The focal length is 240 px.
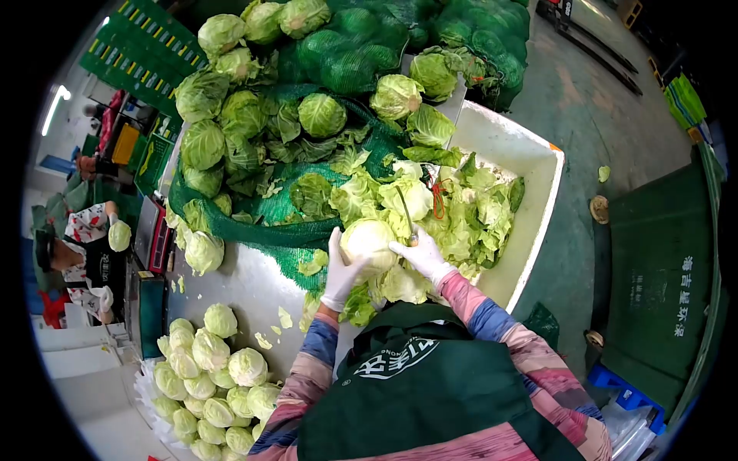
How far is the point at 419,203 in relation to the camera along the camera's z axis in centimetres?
56.6

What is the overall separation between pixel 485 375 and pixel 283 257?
1.905 feet

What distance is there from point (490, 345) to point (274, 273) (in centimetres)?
59.3

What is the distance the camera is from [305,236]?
1.770 ft

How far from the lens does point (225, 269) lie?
2.242 feet

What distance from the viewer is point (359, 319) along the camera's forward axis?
0.578 meters

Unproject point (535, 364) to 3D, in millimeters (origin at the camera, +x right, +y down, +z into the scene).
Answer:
(209, 174, 227)

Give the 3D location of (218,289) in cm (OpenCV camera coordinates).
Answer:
(-56.8, 19.4, 68.0)

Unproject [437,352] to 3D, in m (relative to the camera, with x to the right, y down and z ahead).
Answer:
(0.067, 0.135, 0.240)

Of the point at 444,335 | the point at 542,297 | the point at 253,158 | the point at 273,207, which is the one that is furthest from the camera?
the point at 542,297

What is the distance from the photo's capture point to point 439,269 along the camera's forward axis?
1.445 feet

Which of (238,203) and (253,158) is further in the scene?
(238,203)

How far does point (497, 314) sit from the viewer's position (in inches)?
13.68

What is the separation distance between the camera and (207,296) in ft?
2.261

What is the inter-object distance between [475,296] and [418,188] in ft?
0.970

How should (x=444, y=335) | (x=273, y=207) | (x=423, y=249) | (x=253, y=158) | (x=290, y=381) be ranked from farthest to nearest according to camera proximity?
(x=273, y=207) → (x=253, y=158) → (x=423, y=249) → (x=444, y=335) → (x=290, y=381)

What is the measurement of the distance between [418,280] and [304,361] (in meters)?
0.348

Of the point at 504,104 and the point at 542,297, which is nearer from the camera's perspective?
the point at 504,104

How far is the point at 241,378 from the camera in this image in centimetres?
49.3

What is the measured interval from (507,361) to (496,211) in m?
0.689

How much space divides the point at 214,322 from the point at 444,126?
2.913 feet

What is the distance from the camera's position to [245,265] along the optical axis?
661mm

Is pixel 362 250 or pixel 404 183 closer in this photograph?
pixel 362 250
